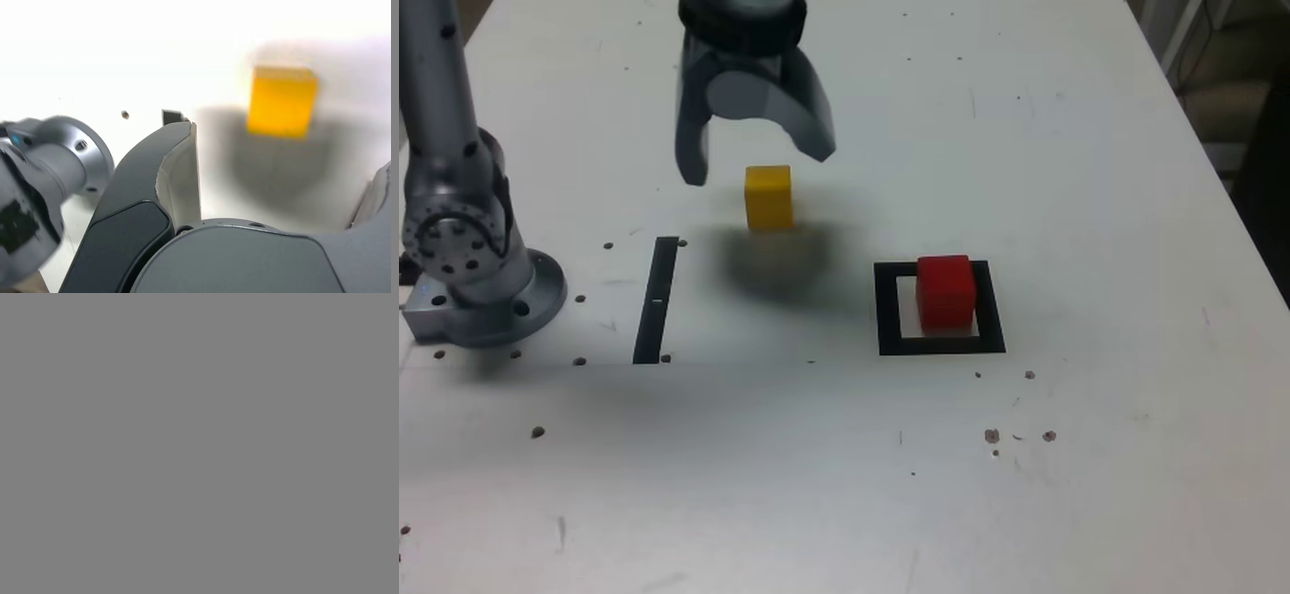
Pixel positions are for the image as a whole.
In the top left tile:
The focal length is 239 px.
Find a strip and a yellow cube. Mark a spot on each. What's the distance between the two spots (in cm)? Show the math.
Strip: at (173, 115), depth ~ 22.6 cm
Yellow cube: at (283, 101), depth ~ 15.6 cm
Difference in the image plane ~ 7.8 cm
Depth difference = 22.6 - 15.6 = 7.0 cm
Total distance = sqrt(difference in the image plane**2 + depth difference**2) = sqrt(7.8**2 + 7.0**2) = 10.5 cm
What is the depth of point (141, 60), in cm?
20.8
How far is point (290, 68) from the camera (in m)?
0.179
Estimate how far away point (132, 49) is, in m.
0.206
